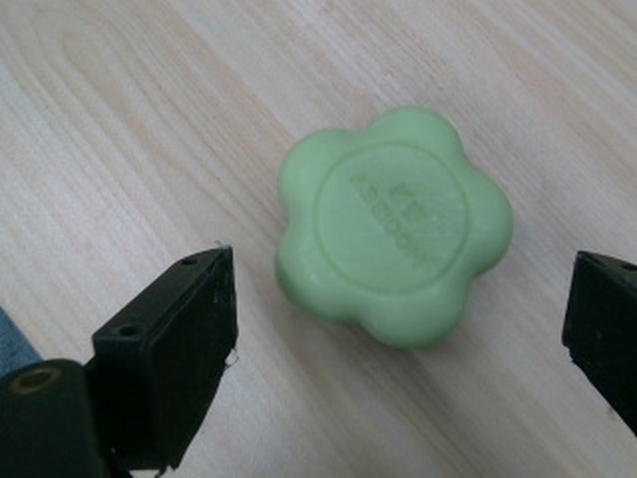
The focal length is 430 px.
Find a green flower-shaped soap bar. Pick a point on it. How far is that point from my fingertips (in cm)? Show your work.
Where the fingertips would meet: at (391, 264), depth ≈ 11.2 cm
Green flower-shaped soap bar: at (401, 220), depth ≈ 10.7 cm
Forward = object depth - fingertip depth = 10.7 - 11.2 = -0.5 cm
Right of the fingertips ≈ 0.2 cm
Down from the fingertips ≈ -1.1 cm
Total distance = √(forward² + right² + down²) = √((-0.5)² + 0.2² + (-1.1)²) = 1.2 cm
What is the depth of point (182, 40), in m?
0.15
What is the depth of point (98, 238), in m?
0.14
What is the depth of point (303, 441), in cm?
13.4
